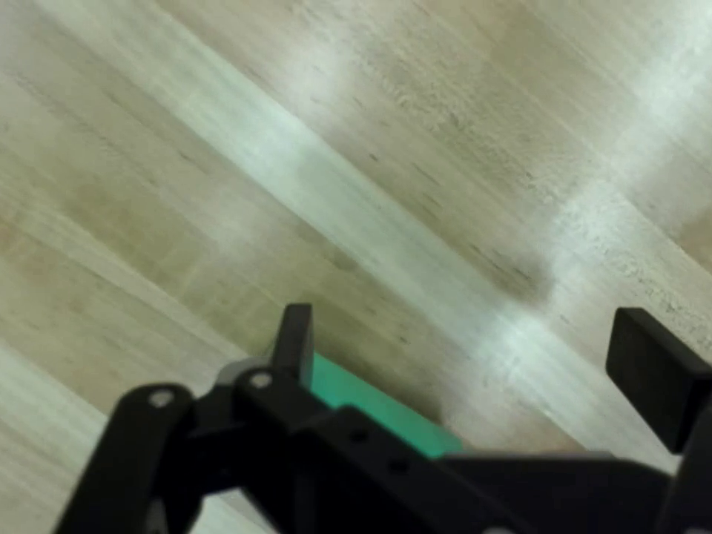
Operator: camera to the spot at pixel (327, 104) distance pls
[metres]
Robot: The camera is 0.19m from the spot at pixel (327, 104).
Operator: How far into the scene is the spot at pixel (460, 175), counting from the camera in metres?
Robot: 0.19m from the camera.
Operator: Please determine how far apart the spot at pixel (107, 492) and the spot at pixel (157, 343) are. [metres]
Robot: I get 0.13m.
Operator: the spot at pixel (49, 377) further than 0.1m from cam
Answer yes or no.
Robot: Yes
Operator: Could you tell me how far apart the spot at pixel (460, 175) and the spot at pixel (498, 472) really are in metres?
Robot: Roughly 0.12m.
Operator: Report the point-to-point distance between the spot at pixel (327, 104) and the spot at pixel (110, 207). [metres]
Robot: It comes to 0.09m.
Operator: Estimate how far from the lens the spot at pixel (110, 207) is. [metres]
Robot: I'd say 0.20m.
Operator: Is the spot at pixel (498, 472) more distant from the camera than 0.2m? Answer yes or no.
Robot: No
